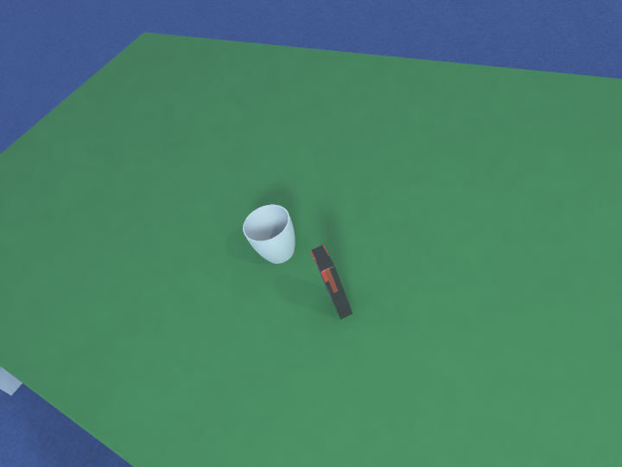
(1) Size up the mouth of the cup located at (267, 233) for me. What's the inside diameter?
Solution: 44 millimeters.
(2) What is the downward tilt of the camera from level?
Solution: 47°.
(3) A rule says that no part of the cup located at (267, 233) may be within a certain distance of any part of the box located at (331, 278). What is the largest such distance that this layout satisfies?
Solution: 59 millimeters.
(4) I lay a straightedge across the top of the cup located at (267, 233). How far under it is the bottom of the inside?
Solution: 38 millimeters.
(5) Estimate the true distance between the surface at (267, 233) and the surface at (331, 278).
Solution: 135 millimeters.
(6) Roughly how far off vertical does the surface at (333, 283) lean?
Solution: 0°.
